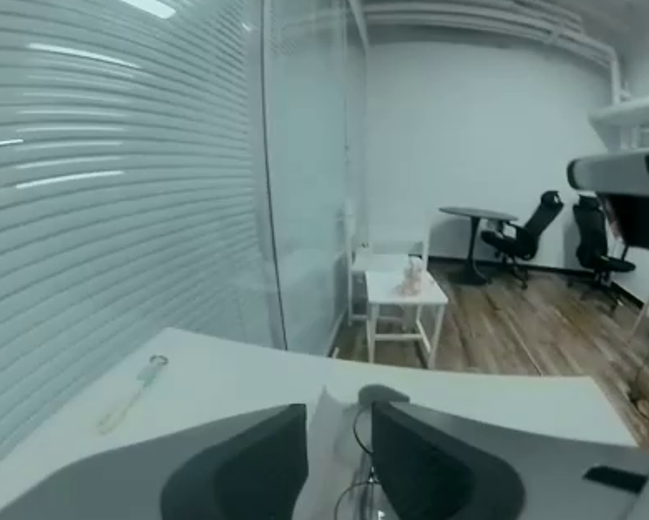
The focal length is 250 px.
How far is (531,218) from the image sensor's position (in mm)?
2374

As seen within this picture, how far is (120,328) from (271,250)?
1.515ft

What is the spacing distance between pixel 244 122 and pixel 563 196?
368.4 centimetres

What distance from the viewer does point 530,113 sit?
89.06 inches

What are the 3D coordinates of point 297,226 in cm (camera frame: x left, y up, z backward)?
(10.0, 12.6, -94.3)

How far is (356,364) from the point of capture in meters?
0.27

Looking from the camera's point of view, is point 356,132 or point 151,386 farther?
point 356,132

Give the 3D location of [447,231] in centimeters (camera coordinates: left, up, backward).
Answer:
(-148.7, 36.8, -285.0)

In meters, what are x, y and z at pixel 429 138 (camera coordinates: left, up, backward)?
(-1.176, 1.421, -2.633)

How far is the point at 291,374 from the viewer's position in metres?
0.26

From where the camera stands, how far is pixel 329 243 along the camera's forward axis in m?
1.39

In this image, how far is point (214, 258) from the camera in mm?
529

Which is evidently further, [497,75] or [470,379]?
[497,75]

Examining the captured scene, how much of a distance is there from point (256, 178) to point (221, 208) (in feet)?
0.55

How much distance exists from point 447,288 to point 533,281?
124.7 centimetres

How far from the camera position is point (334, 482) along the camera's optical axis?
5.50 inches

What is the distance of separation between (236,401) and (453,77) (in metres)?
3.52

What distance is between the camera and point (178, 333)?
0.33m

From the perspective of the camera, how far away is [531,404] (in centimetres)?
18.0

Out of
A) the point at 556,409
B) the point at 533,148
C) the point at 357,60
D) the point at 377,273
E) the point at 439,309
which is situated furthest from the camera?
the point at 533,148

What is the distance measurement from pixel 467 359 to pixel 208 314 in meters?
1.47

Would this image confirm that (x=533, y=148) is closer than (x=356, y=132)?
No

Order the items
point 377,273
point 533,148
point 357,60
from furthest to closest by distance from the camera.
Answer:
point 533,148 → point 357,60 → point 377,273
